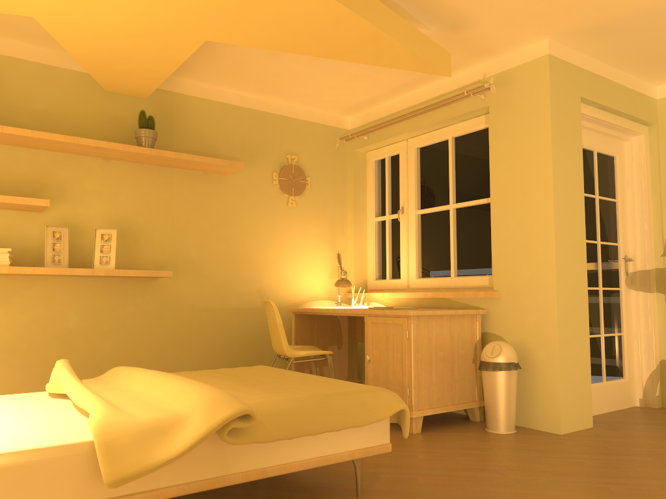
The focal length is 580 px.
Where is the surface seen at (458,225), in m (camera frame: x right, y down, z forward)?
(0.93, -0.18, 4.28)

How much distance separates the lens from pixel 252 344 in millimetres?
4448

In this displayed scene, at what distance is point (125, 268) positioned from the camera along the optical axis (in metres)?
3.92

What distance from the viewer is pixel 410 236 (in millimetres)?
4648

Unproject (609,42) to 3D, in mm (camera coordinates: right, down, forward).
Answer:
(1737, -1304, 3630)

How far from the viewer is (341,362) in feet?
15.5

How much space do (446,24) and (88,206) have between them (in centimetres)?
254

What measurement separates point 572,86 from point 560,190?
711 mm

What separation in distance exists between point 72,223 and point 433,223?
258cm

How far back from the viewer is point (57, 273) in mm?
3394

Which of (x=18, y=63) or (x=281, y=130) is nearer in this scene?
(x=18, y=63)

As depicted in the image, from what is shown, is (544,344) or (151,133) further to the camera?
(151,133)

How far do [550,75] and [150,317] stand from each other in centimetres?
306

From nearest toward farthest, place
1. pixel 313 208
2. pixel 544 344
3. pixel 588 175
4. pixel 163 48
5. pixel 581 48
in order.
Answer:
pixel 163 48, pixel 544 344, pixel 581 48, pixel 588 175, pixel 313 208

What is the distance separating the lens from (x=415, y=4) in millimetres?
3157

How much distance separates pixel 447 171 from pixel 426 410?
6.06 ft

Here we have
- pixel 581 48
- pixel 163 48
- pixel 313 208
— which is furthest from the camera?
pixel 313 208

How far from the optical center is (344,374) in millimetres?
4737

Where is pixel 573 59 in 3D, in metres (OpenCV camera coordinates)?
(1.55, -1.23, 3.72)

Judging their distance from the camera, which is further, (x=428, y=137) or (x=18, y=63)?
(x=428, y=137)

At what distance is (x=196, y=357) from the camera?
4.18 m

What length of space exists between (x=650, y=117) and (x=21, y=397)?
4.41 metres

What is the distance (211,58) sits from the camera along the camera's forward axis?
386cm
